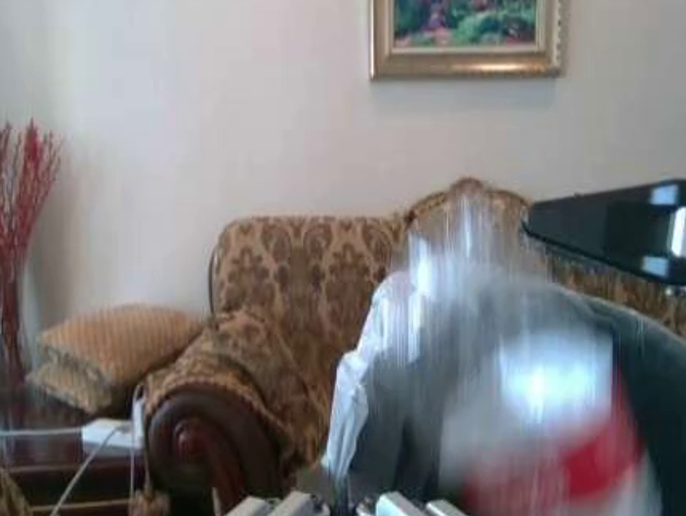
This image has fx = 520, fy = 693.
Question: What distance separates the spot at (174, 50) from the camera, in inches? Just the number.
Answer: 83.9

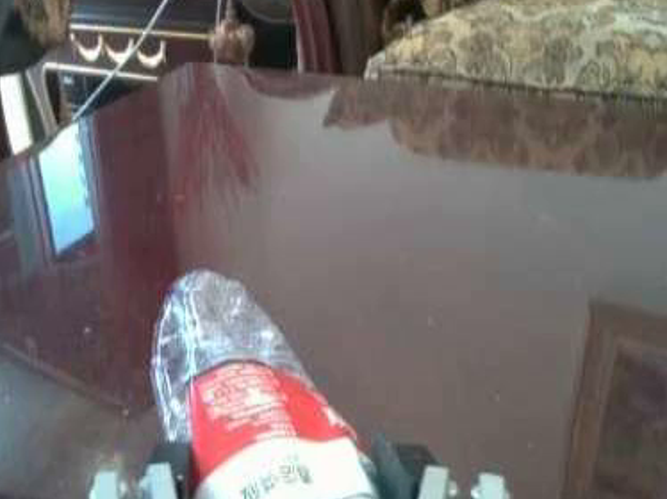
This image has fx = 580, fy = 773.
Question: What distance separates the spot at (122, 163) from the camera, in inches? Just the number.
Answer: 21.2

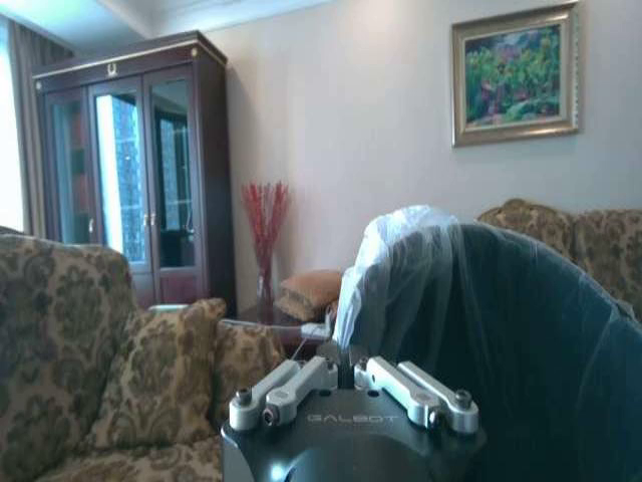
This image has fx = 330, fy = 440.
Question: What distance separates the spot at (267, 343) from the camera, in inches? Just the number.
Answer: 51.4

